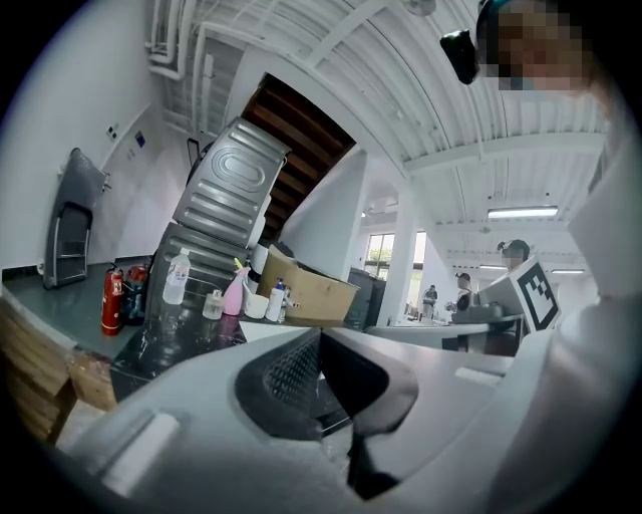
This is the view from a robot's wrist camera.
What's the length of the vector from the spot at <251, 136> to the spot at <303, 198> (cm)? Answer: 134.5 centimetres.
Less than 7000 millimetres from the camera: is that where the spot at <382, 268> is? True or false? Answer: True.
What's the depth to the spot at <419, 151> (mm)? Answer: 1518 millimetres.
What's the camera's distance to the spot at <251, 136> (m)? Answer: 0.843 metres.
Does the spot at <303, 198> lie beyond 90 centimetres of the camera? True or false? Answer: True.
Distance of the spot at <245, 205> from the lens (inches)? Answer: 34.4 inches.
